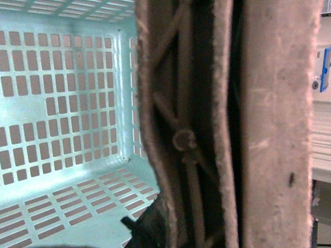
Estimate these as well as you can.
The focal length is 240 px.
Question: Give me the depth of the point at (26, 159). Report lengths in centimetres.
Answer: 29.8 cm

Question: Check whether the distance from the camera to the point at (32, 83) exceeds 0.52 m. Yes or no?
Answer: no

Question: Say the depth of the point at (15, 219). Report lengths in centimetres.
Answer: 27.5 cm

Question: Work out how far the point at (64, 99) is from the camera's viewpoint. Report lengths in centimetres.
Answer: 30.9 cm

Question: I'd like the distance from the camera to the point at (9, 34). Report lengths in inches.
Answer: 10.2 in

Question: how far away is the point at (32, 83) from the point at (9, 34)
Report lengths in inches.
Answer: 2.1 in

